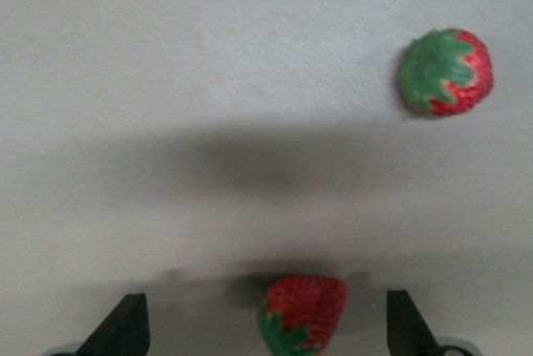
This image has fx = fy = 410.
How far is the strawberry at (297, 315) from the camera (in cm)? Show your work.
Physical span ~ 3.0 cm
Edge pixels: (262, 304), (335, 328)
Span in the image = sqrt((335 - 262)**2 + (328 - 304)**2) = 77 px
Depth = focal length * physical span / span in the image = 410 * 3.0 / 77 = 16.0 cm
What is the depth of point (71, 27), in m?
0.156
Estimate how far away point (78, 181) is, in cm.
16.5
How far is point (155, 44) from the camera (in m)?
0.158
